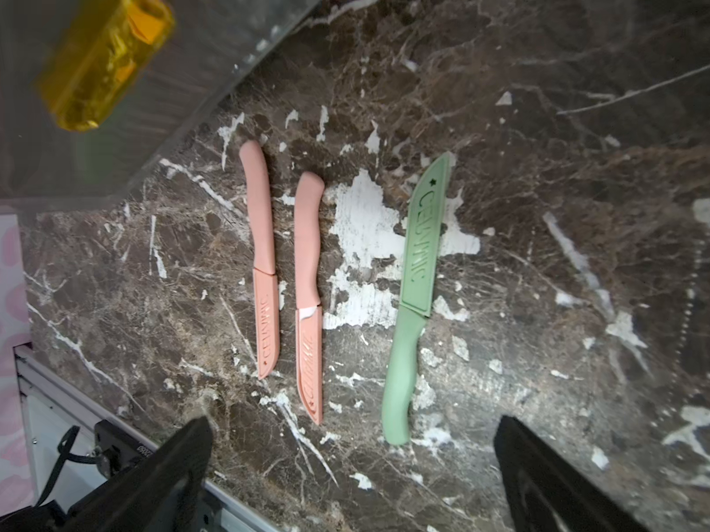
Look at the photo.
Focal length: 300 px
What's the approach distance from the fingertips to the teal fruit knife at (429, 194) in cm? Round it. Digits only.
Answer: 11
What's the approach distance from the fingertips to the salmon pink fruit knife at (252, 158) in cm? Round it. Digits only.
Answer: 15
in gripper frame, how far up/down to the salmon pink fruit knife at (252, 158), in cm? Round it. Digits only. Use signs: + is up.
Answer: 6
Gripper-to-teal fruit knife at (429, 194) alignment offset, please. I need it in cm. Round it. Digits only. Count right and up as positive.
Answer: [4, 5]
